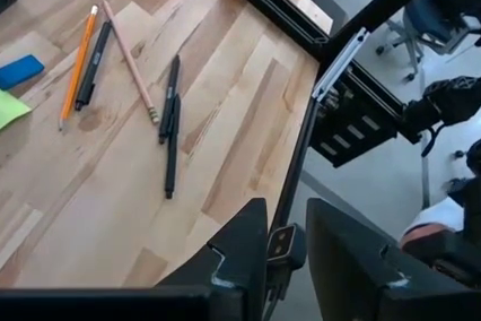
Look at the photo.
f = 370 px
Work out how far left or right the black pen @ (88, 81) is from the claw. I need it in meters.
0.203 m left
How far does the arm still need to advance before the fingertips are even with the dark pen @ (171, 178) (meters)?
about 0.286 m
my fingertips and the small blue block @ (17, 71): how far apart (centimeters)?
about 37.6 cm
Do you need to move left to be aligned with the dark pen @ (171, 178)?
yes
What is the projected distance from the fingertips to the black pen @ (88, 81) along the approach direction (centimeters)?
about 31.3 cm
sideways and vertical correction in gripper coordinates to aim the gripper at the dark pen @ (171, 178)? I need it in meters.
0.113 m left / 0.114 m down
